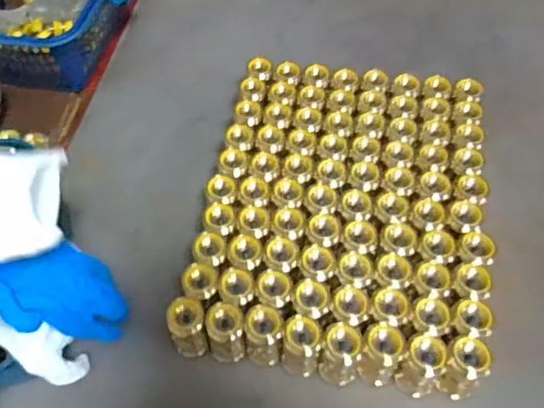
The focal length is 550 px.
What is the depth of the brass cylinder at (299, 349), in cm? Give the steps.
Endpoints: (304, 315), (299, 375)
Real span ≈ 5.1 cm
Span in the image = √((304 - 299)² + (375 - 315)²) = 60 px
Depth = focal length · real span / span in the image = 550 · 5.1 / 60 = 46.8 cm
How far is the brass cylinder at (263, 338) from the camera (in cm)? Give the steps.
Endpoints: (265, 305), (259, 364)
Real span ≈ 5.1 cm
Span in the image = √((265 - 259)² + (364 - 305)²) = 59 px
Depth = focal length · real span / span in the image = 550 · 5.1 / 59 = 47.5 cm
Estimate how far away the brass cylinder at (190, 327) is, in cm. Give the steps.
Endpoints: (183, 296), (190, 357)
Real span ≈ 5.4 cm
Span in the image = √((190 - 183)² + (357 - 296)²) = 61 px
Depth = focal length · real span / span in the image = 550 · 5.4 / 61 = 48.7 cm
